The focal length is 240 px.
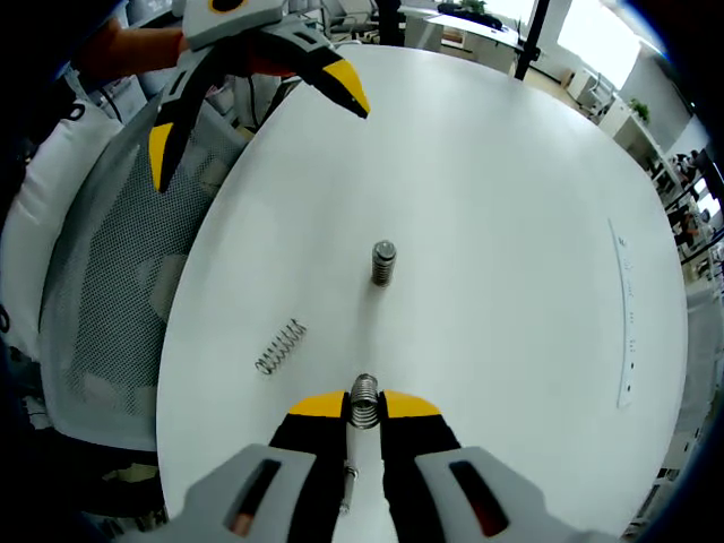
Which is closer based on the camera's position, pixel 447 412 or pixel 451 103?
pixel 447 412

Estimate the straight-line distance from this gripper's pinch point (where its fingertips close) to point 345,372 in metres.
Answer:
0.057

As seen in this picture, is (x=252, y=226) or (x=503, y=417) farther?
(x=252, y=226)

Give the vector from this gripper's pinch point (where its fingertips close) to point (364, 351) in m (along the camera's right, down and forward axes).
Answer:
(-0.005, -0.006, 0.057)

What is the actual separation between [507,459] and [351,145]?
376mm

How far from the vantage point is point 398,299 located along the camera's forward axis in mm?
195

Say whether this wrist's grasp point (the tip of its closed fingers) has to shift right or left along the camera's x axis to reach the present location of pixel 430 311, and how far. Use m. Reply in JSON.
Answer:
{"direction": "right", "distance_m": 0.049}

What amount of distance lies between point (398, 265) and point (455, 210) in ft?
0.279

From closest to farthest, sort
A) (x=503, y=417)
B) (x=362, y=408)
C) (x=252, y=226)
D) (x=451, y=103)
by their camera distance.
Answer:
1. (x=362, y=408)
2. (x=503, y=417)
3. (x=252, y=226)
4. (x=451, y=103)

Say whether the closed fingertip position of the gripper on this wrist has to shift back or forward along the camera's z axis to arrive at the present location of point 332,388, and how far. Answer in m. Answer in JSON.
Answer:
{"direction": "forward", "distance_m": 0.048}

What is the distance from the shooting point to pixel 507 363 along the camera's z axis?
175mm

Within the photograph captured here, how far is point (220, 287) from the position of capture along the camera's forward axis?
0.200 meters

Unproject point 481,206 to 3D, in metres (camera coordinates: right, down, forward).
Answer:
(0.122, -0.079, 0.223)

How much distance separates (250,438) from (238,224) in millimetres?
210

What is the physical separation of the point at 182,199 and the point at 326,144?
193mm

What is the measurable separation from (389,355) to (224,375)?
5.84 inches

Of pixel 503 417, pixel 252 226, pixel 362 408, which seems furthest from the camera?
pixel 252 226

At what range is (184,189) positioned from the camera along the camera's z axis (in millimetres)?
216

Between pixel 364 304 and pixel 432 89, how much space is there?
1.248ft

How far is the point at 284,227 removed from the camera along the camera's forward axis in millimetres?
217

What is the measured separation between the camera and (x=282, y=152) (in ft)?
0.821

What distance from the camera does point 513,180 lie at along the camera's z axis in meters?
0.236

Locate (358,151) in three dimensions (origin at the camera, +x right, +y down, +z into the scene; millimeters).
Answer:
(-9, -150, 246)

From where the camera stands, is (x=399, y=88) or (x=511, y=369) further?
(x=399, y=88)

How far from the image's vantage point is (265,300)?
0.196 metres

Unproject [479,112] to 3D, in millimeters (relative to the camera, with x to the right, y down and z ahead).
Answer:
(182, -271, 281)

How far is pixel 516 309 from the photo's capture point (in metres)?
0.190
